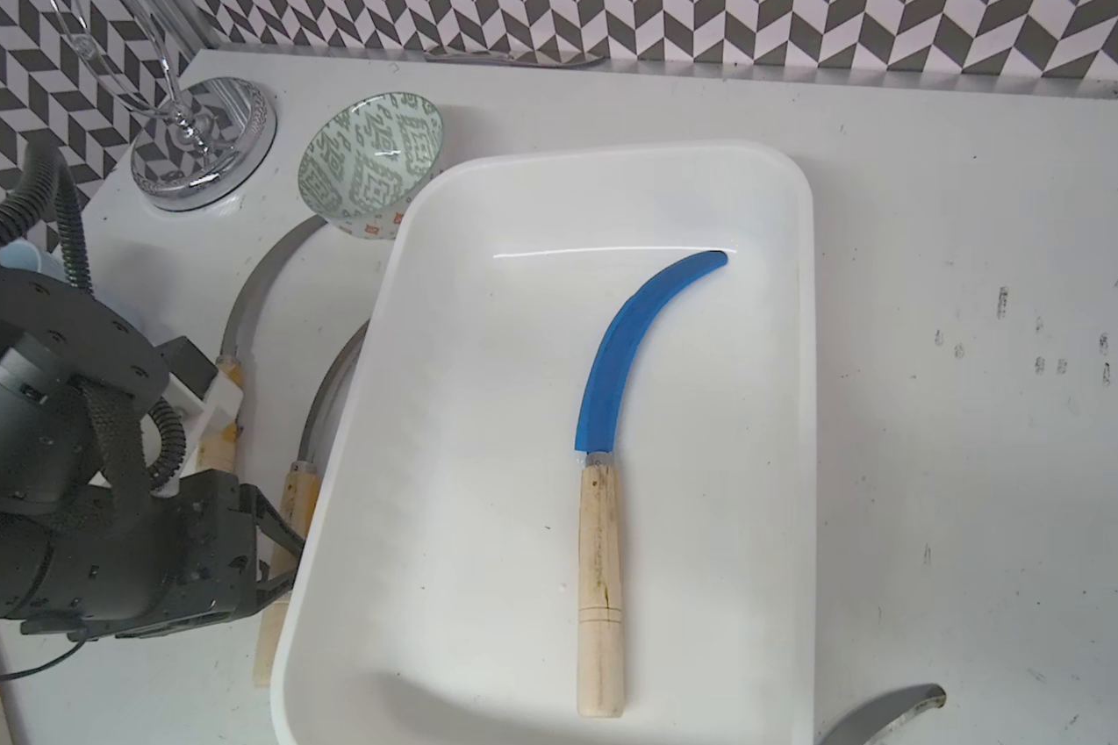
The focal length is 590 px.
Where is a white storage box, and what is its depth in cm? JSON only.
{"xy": [464, 546], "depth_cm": 35.7}
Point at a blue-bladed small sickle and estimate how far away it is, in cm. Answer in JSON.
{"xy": [601, 474], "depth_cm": 34.1}
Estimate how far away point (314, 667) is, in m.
0.298
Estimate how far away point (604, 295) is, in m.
0.408
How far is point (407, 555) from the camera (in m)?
0.362
